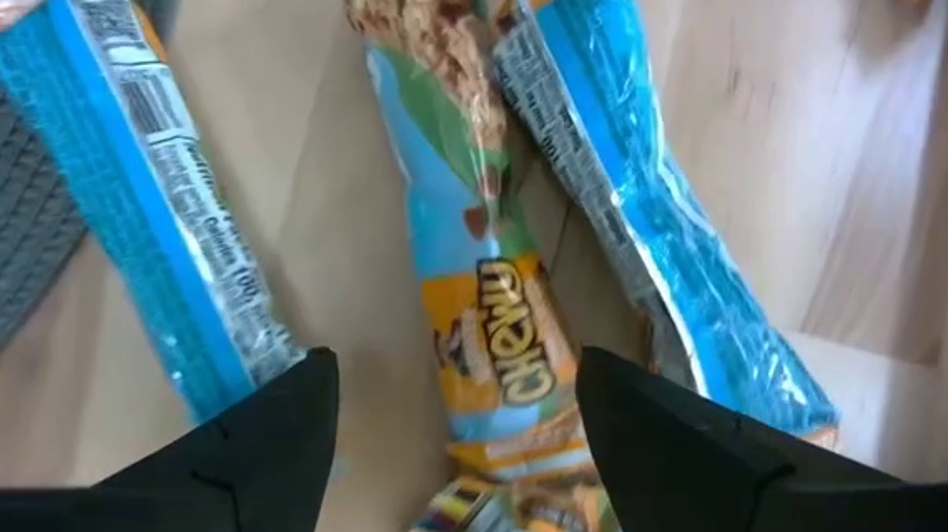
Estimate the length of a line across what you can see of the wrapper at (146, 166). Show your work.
Real span ~ 2.7 cm
Endpoints: (80, 207), (196, 136)
Span in pixels = sqrt((196 - 80)**2 + (207 - 136)**2) = 136 px
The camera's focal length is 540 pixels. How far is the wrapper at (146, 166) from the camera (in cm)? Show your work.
Depth = focal length * real span / span in pixels = 540 * 2.7 / 136 = 10.7 cm
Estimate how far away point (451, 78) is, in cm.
11.0
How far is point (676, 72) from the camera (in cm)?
14.2
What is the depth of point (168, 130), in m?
0.114
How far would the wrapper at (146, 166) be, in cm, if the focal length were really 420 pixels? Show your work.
Depth = focal length * real span / span in pixels = 420 * 2.7 / 136 = 8.3 cm
